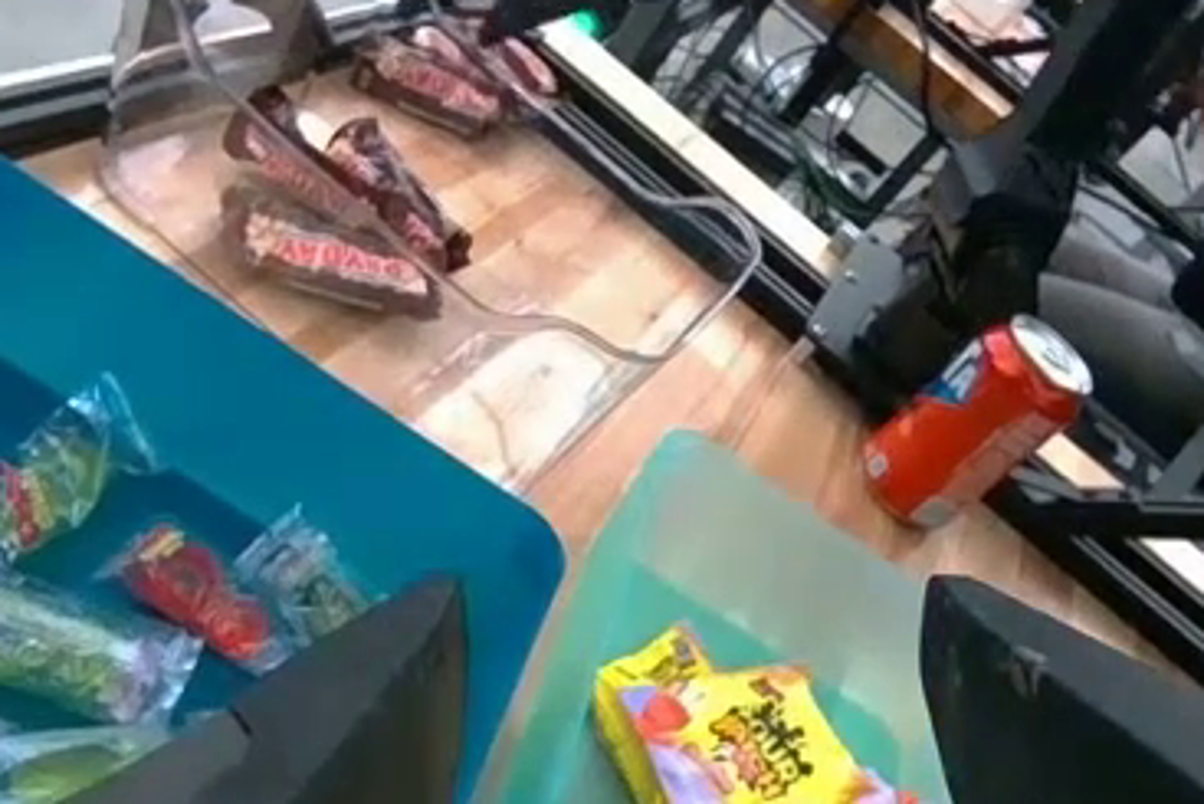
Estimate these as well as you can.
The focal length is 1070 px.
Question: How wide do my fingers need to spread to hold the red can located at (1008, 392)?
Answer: 0.061m.

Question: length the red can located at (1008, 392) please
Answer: 0.129m.

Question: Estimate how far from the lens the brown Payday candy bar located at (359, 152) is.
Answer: 0.499m.

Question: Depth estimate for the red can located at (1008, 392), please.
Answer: 0.546m.

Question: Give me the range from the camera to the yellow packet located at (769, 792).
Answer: 0.375m.

